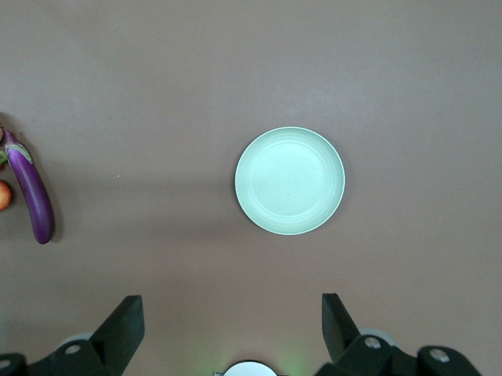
Planning a pinch grasp on the pale green plate: how wide is it? A rough figure will do. 22 cm
What distance separates the eggplant from the camera? A rough figure will do. 63 cm
